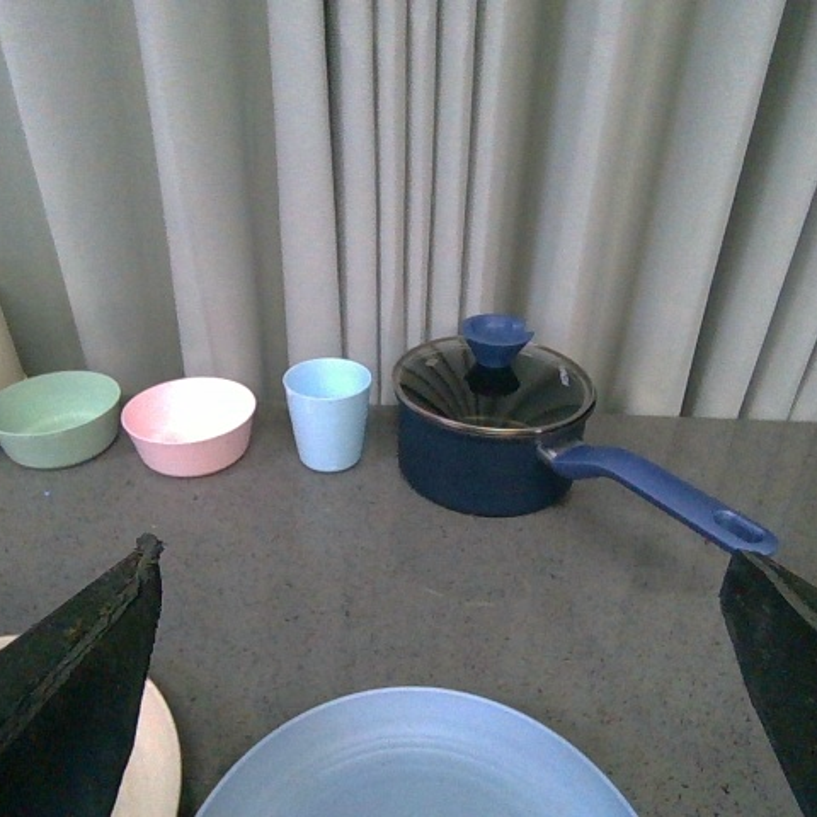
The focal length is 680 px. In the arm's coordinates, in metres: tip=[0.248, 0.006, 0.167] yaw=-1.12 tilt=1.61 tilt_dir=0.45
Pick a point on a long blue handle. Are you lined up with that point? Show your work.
Long blue handle: at (678, 497)
Going straight down, the gripper lands: below the image
Offset right in the image ≈ 0.175 m
Offset up in the image ≈ 0.281 m
Image right, in the arm's axes = (cos(yaw), sin(yaw)) = (cos(-1.12), sin(-1.12)) = (0.436, -0.900)
Image up, in the arm's axes = (-sin(yaw), cos(yaw)) = (0.900, 0.436)
Move = offset right · image right + offset up · image up = 0.175 · (0.436, -0.900) + 0.281 · (0.900, 0.436) = (0.329, -0.035) m
Goal = tip + move = (0.248, 0.006) + (0.329, -0.035) = (0.577, -0.029) m
Distance to move = √(0.329² + (-0.035)²) = 0.331 m
Lined up (within 0.02 m)? 0.331 ≥ 0.02, so no
